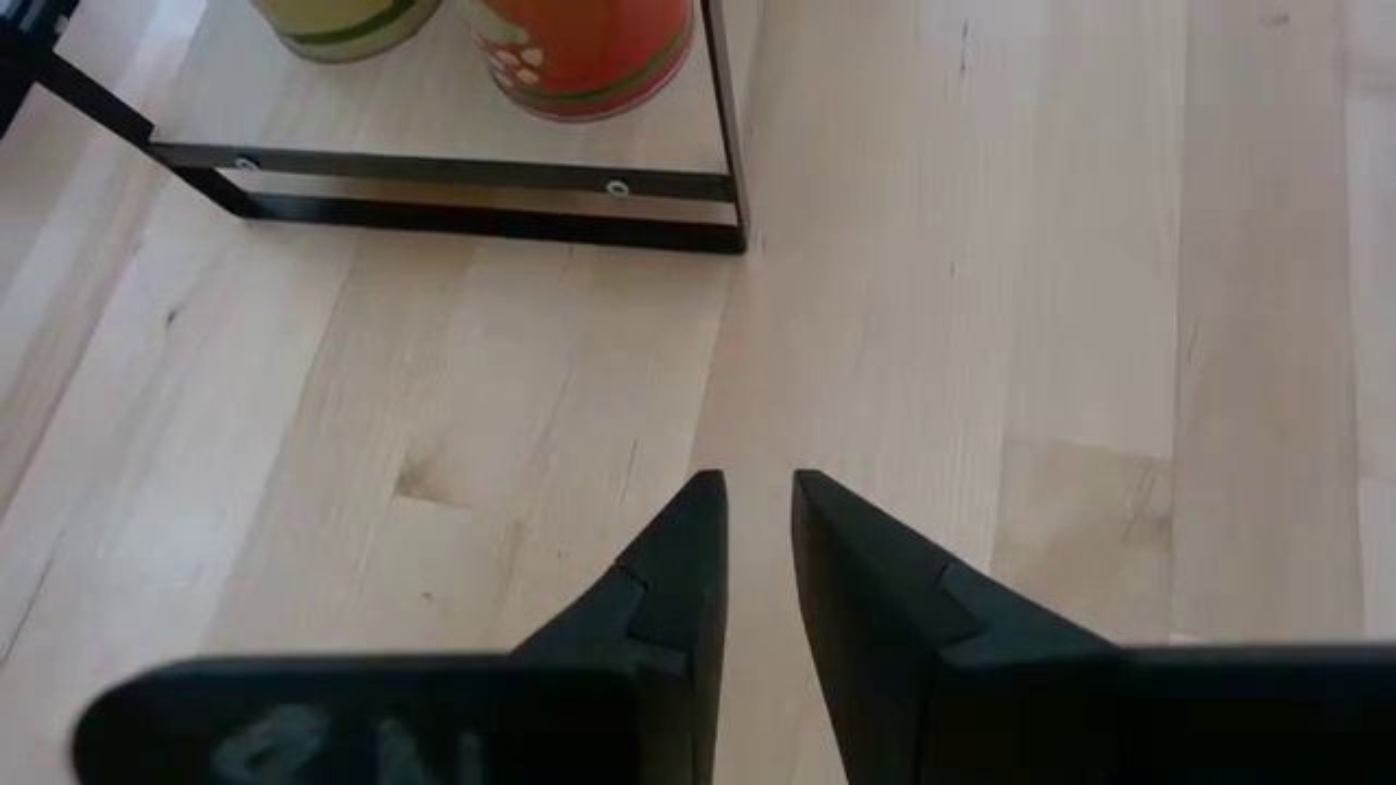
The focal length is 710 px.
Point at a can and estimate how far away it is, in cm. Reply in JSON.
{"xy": [583, 55], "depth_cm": 19.0}
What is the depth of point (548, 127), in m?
0.213
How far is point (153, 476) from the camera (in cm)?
24.4
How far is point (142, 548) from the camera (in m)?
0.237
